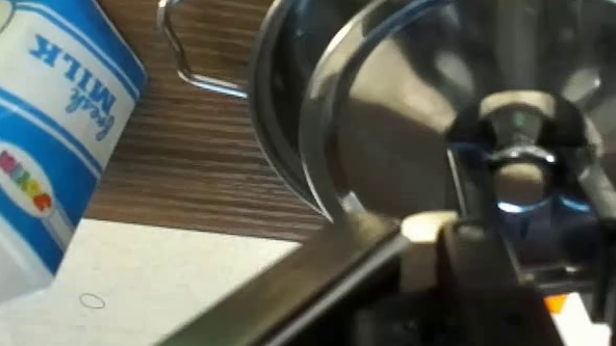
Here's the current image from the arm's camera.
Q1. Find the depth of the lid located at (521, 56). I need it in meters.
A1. Roughly 0.17 m.

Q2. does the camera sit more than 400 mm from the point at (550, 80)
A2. No

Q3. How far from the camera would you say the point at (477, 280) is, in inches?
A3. It's about 4 in away.

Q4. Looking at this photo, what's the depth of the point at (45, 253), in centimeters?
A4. The camera is 17 cm from the point at (45, 253).

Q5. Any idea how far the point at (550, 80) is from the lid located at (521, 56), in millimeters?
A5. It's about 9 mm.

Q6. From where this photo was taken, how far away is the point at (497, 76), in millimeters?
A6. The point at (497, 76) sits about 170 mm away.

